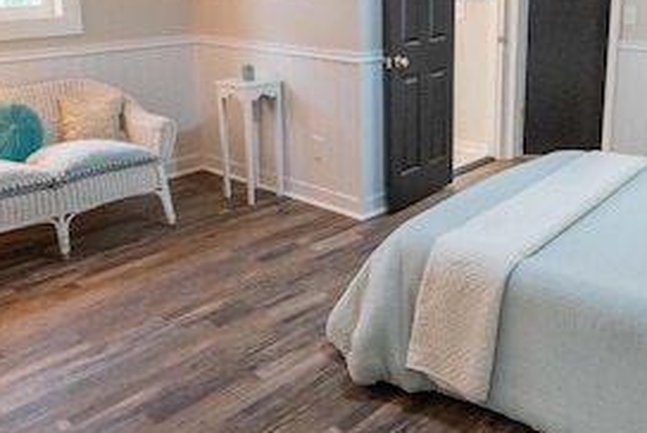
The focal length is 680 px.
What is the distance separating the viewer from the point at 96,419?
8.19ft

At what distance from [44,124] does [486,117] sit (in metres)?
3.02

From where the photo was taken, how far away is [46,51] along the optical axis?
4.21 metres

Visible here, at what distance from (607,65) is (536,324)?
2785 mm

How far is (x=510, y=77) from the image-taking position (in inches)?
190

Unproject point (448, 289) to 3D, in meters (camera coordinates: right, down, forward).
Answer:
(0.41, 0.22, 2.21)

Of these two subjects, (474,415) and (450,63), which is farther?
(450,63)

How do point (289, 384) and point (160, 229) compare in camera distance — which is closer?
point (289, 384)

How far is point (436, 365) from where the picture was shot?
7.57ft

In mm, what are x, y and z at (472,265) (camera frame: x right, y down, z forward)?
(475, 147, 2153)

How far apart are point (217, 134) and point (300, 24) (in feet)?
4.22

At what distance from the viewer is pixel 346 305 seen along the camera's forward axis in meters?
2.58

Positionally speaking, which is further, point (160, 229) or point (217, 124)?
point (217, 124)

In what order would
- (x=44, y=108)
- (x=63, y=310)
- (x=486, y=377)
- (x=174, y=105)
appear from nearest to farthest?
(x=486, y=377) → (x=63, y=310) → (x=44, y=108) → (x=174, y=105)

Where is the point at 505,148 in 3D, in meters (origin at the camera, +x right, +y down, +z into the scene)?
(1.38, -0.52, 5.00)

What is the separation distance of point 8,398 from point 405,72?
251 centimetres

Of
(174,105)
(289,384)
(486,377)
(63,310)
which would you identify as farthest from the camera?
(174,105)

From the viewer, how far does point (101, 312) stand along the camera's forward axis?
10.5ft

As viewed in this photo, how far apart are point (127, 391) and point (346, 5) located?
7.44 feet

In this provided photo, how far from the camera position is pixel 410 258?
2317mm

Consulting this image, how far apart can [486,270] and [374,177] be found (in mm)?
2033

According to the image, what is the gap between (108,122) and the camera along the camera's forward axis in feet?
13.3

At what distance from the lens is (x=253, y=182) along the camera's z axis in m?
4.33
